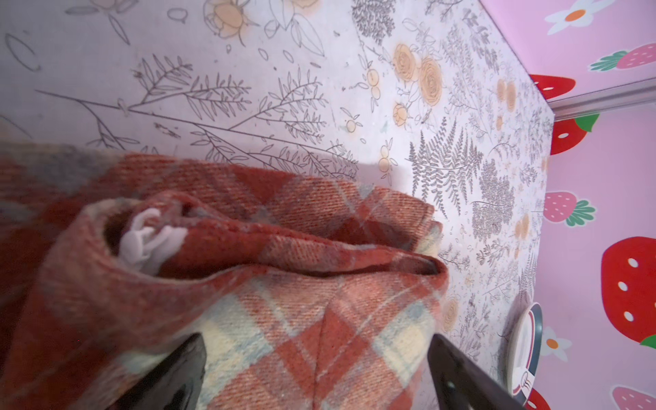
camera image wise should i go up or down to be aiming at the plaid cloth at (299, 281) Up
